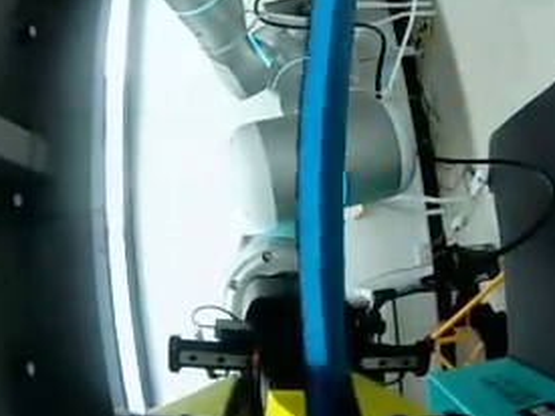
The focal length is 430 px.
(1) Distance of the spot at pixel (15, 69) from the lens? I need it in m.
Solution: That's 3.051m.
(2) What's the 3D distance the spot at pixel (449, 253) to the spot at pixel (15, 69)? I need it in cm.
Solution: Just about 367.8cm.
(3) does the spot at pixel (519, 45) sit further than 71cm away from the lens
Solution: Yes.
